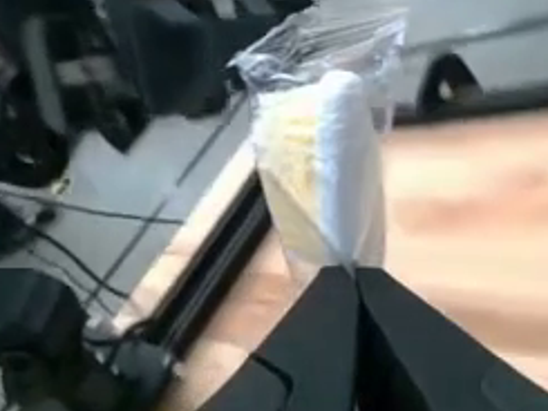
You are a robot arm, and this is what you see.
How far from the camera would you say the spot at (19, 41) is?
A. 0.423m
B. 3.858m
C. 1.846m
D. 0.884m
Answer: A
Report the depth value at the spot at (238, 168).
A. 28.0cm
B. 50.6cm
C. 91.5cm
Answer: C
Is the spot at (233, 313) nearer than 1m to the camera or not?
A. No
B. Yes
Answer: B
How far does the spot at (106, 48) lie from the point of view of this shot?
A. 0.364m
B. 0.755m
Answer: A
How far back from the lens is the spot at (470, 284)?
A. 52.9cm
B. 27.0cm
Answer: A
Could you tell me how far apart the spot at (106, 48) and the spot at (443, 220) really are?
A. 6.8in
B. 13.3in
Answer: B
